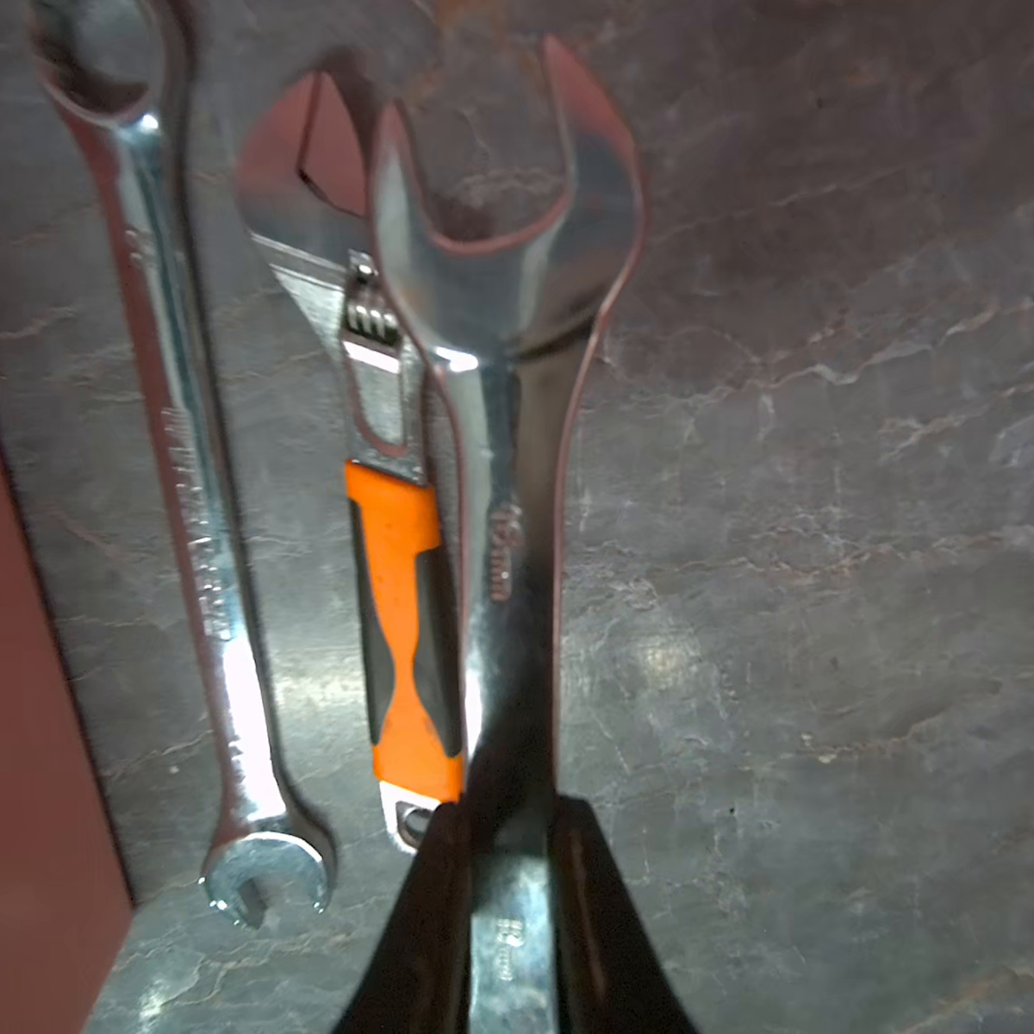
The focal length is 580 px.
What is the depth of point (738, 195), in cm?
14.9
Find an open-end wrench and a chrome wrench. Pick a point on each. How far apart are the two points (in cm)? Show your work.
Open-end wrench: at (125, 120), depth ≈ 13.8 cm
Chrome wrench: at (303, 184), depth ≈ 13.5 cm
Offset in the image plane ≈ 4.6 cm
Depth offset = 13.8 - 13.5 = 0.3 cm
Total distance = √(offset in the image plane² + depth offset²) = √(4.6² + 0.3²) = 4.6 cm
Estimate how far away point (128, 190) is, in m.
0.14
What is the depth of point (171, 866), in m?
0.20
